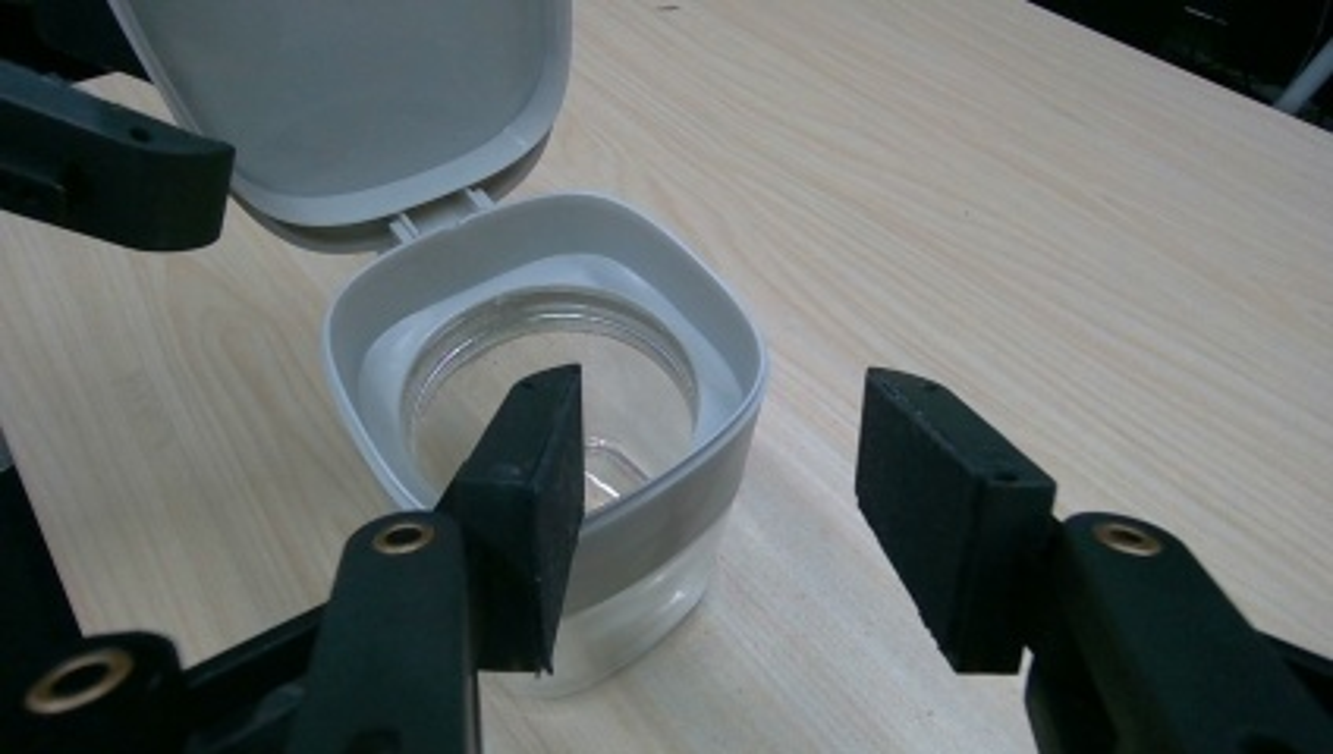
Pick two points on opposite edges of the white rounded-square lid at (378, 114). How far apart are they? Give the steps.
Actual size: about 7.2 cm
Edges: (174, 114), (554, 114)
Size in pixels = 554 - 174 = 380 px
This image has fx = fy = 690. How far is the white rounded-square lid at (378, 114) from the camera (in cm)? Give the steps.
Depth = focal length * actual size / size in pixels = 690 * 7.2 / 380 = 13.1 cm
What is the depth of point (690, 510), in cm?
12.9
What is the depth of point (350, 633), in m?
0.055
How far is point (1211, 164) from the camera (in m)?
0.362
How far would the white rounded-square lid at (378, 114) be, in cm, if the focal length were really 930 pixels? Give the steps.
Depth = focal length * actual size / size in pixels = 930 * 7.2 / 380 = 17.6 cm
